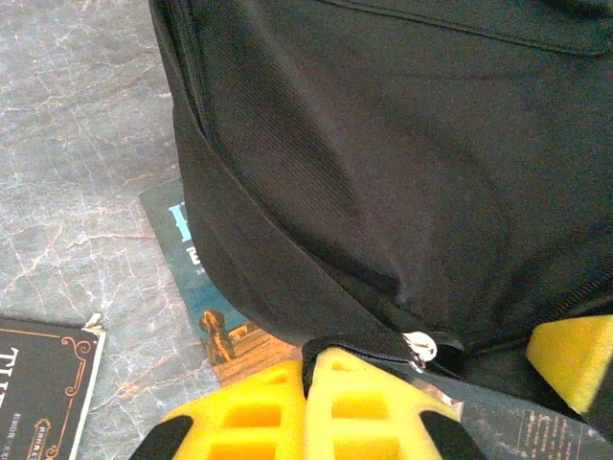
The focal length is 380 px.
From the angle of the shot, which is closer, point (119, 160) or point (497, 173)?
point (497, 173)

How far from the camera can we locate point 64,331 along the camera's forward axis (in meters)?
0.229

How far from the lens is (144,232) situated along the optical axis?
255mm

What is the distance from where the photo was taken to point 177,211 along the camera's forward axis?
0.855ft

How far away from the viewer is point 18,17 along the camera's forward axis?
257mm

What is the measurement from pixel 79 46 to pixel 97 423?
0.831ft

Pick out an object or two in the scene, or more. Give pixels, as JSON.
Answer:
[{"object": "metal zip ring", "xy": [420, 348]}]

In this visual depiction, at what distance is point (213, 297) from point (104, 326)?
0.070 metres

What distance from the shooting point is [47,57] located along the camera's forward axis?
0.257m

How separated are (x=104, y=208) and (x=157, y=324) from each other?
0.085 metres

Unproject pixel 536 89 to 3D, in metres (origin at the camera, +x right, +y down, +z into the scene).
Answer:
(0.151, -0.091, 0.240)

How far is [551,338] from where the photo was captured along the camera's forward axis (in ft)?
0.476

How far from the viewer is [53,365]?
0.736 ft

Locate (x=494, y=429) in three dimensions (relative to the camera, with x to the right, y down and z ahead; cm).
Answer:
(14.1, 14.5, 27.2)

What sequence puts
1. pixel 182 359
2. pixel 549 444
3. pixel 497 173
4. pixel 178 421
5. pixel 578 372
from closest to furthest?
1. pixel 178 421
2. pixel 578 372
3. pixel 497 173
4. pixel 182 359
5. pixel 549 444

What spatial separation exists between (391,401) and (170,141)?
24.7 cm

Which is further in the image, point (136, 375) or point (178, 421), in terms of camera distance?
point (136, 375)

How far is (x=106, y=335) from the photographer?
241 mm
